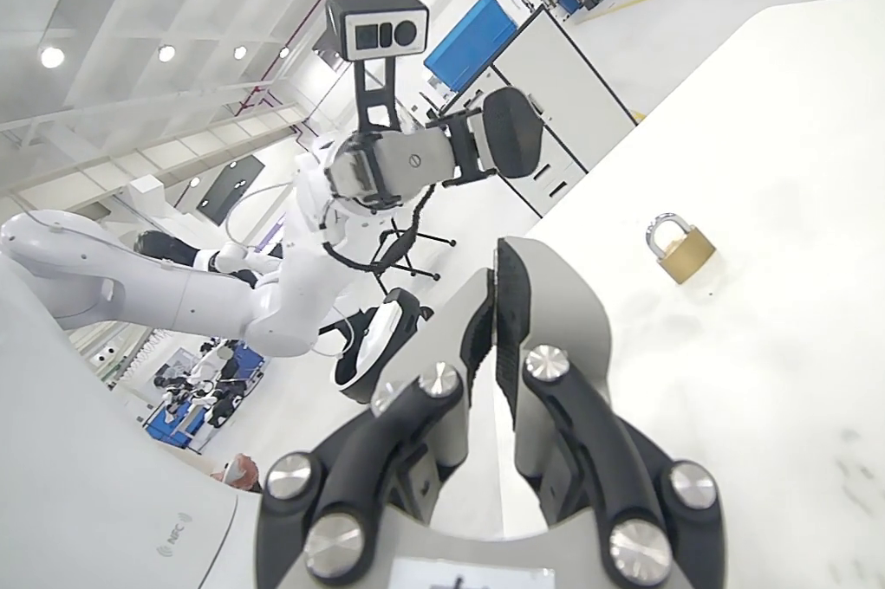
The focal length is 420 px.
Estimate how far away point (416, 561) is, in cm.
5.7
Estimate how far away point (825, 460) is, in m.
0.201
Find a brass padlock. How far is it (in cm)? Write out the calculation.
Pixel: (687, 253)
Opposite edges: (659, 262), (694, 227)
Apparent size = sqrt((694 - 659)^2 + (262 - 227)^2) = 49 px
Real size: about 4.2 cm
Depth = focal length * real size / apparent size = 420 * 4.2 / 49 = 36.0 cm
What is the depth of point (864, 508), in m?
0.177
